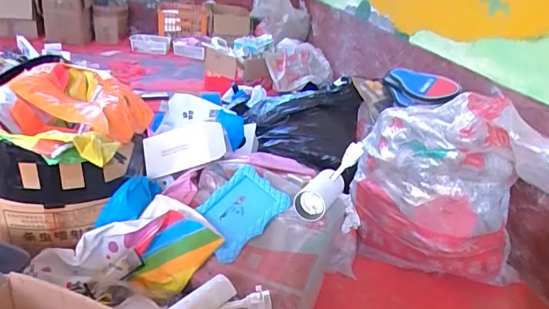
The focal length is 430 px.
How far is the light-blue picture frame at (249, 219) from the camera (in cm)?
105.5
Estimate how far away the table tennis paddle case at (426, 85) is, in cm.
143.3
